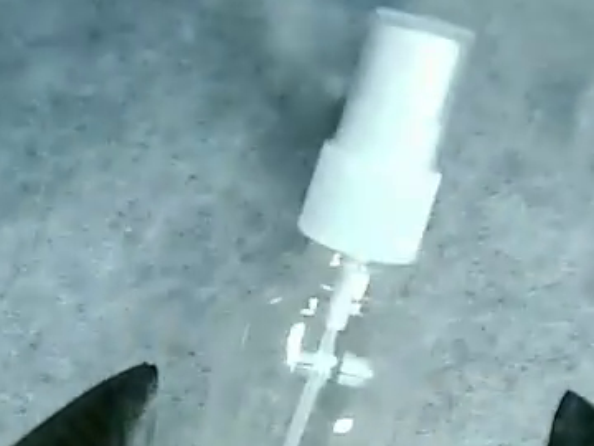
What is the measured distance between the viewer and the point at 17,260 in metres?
0.157

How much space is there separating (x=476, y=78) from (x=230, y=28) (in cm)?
4.8

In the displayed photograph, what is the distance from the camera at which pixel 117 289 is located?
16.1 cm

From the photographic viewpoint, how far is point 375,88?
5.39 inches

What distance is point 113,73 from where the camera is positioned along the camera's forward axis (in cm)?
14.4

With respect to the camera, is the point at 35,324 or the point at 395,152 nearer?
the point at 395,152

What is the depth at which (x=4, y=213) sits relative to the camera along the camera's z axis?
0.153 meters

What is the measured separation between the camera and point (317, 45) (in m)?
0.144

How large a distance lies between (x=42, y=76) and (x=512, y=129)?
9.3 cm

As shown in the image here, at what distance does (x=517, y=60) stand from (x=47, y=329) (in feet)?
0.372

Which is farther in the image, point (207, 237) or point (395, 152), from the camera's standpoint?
point (207, 237)

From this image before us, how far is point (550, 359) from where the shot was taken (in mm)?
173

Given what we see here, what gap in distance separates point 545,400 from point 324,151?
0.270 ft

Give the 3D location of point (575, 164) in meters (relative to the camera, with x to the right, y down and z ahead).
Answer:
(0.055, -0.012, 0.156)

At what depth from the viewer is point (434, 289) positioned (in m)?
0.165

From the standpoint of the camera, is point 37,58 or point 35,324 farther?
point 35,324

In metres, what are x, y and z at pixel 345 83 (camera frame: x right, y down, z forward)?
(0.009, -0.027, 0.147)

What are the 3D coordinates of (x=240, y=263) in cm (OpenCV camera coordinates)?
(-1.2, 0.9, 16.0)

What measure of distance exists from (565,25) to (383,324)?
2.77 inches

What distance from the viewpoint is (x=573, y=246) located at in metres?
0.163
